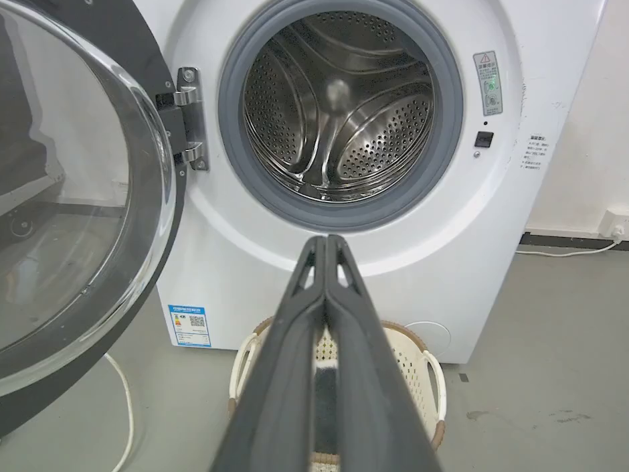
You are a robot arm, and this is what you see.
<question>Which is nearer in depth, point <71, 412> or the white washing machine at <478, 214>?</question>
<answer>white washing machine at <478, 214></answer>
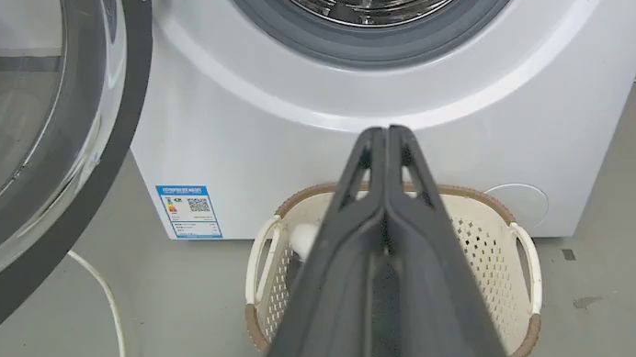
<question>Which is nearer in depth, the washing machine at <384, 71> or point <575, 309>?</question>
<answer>washing machine at <384, 71></answer>
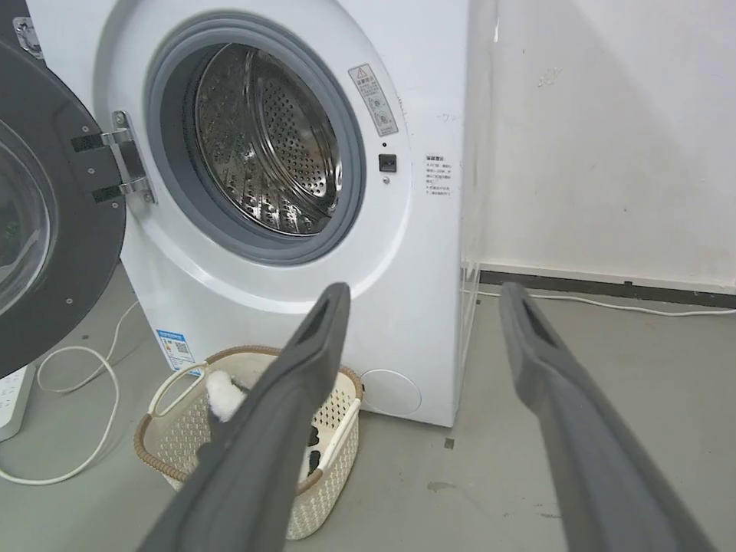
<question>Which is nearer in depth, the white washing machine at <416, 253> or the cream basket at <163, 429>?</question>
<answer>white washing machine</answer>
